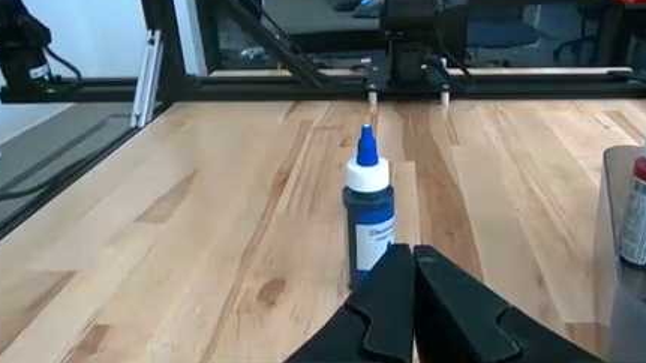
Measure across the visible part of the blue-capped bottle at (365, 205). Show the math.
Real span ≈ 3.1 cm
Edge pixels: (346, 207), (394, 204)
Span in pixels = √((394 - 346)² + (207 - 204)²) = 48 px
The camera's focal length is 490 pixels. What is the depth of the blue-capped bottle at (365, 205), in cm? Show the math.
Depth = focal length · real span / span in pixels = 490 · 3.1 / 48 = 31.6 cm
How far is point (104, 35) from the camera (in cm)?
339.1
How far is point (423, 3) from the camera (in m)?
0.651
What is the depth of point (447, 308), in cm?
7.3
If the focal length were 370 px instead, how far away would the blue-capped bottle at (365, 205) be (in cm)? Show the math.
Depth = focal length · real span / span in pixels = 370 · 3.1 / 48 = 23.9 cm
